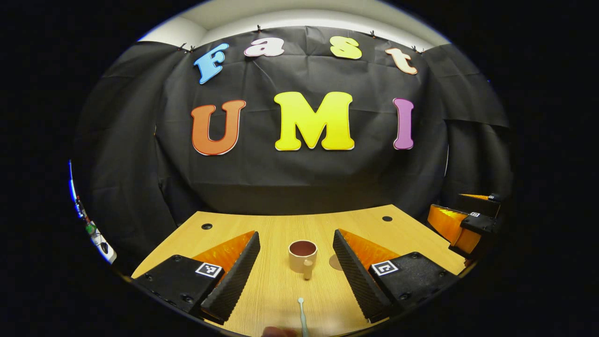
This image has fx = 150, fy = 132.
<question>Range to the point at (192, 205)? Answer in cm.</question>
<answer>61.3</answer>
<question>Range to the point at (336, 66)? Answer in cm.</question>
<answer>51.4</answer>
<question>Range to the point at (208, 75)? Answer in cm.</question>
<answer>48.7</answer>
<question>Range to the point at (333, 93)? Answer in cm.</question>
<answer>55.0</answer>
